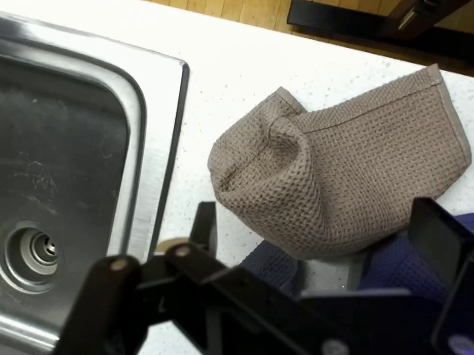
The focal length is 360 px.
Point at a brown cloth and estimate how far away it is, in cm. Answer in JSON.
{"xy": [300, 174], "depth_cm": 23.6}
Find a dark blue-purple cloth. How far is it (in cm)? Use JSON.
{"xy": [399, 270], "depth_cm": 27.0}
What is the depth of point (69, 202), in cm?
51.8
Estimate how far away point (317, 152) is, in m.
0.295
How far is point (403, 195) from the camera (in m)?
0.287
